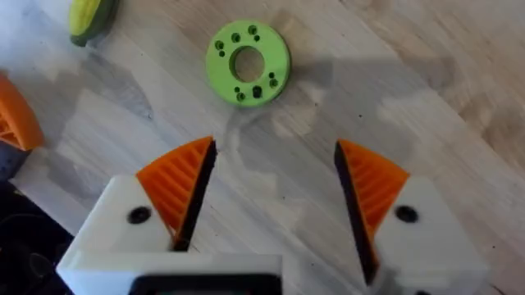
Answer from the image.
Question: Before I do anything, I need to know how wide the green disc at x=245, y=61 is. (in mm) No need to be exact. Digits only.
Answer: 88

Question: what's the real distance the green disc at x=245, y=61 to the yellow vegetable at x=90, y=15
(in mm) No need to be exact. Digits only.
Answer: 166

Question: Along the viewing direction, how far away is the green disc at x=245, y=61 (mm)? No need to be exact. Digits only.
Answer: 328

Question: Depth to the yellow vegetable at x=90, y=15, please. (in mm) No need to be exact. Digits only.
Answer: 312

